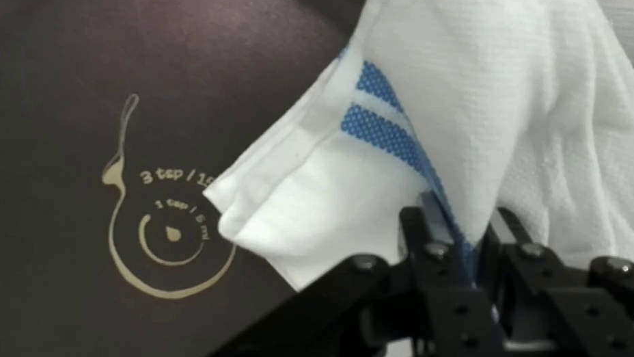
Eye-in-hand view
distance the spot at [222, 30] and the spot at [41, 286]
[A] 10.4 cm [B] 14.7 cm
B
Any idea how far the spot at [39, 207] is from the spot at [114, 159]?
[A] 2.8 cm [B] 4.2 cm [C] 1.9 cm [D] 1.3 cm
B
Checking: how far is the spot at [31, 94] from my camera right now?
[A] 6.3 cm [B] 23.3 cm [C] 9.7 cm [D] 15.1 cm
B
